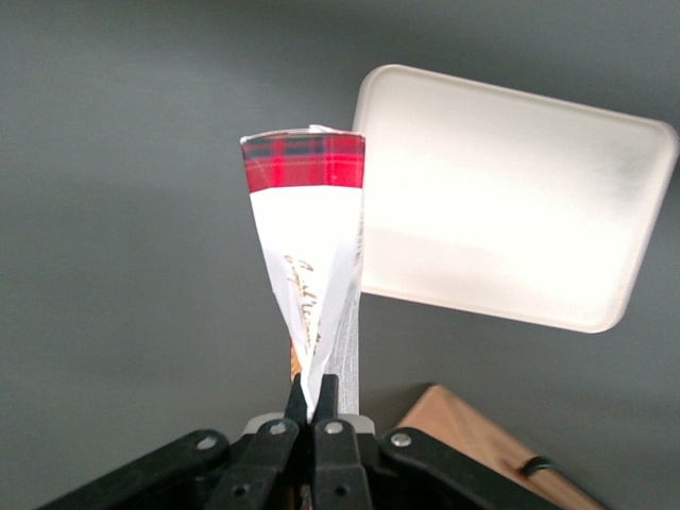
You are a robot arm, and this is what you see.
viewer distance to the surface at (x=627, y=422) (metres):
0.56
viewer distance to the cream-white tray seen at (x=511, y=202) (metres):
0.50
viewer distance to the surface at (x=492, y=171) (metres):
0.49
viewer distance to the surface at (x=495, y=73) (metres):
0.47
